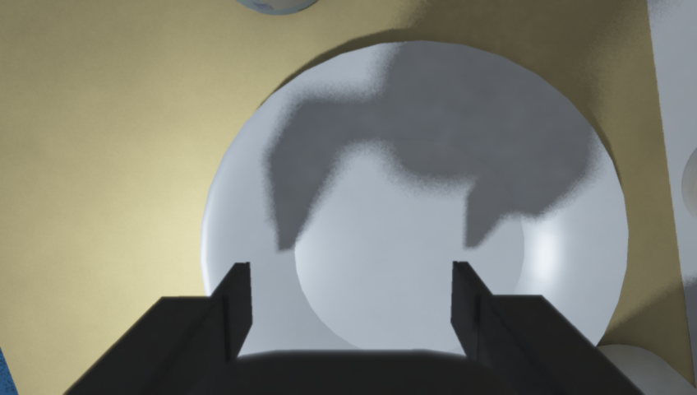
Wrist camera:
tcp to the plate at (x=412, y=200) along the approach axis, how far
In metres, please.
Approx. 0.037 metres.
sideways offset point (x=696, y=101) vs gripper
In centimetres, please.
14.1 centimetres right.
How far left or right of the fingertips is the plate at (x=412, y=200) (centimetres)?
2.6 centimetres right.
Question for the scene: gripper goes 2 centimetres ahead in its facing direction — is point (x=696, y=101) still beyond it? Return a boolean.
True
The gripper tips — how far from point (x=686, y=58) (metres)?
Approx. 0.164 metres.
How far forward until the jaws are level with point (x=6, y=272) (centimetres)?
Approx. 4.5 centimetres.
